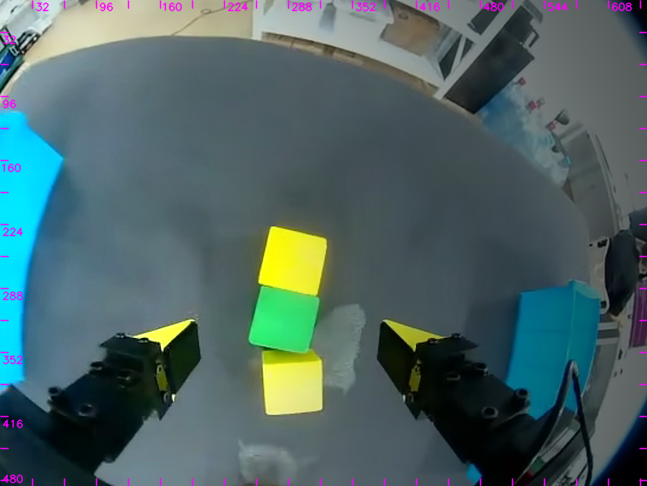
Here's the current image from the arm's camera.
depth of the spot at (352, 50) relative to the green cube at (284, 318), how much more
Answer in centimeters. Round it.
Roughly 90cm
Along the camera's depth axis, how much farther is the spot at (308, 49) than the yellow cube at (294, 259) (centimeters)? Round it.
Roughly 93cm
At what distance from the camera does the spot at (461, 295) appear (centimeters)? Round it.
Roughly 17cm
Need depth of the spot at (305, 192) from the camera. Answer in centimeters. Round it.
Roughly 16cm
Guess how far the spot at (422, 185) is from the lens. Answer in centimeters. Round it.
Roughly 18cm
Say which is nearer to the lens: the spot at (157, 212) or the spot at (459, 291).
The spot at (157, 212)
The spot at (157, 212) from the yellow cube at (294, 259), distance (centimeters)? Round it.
Roughly 10cm
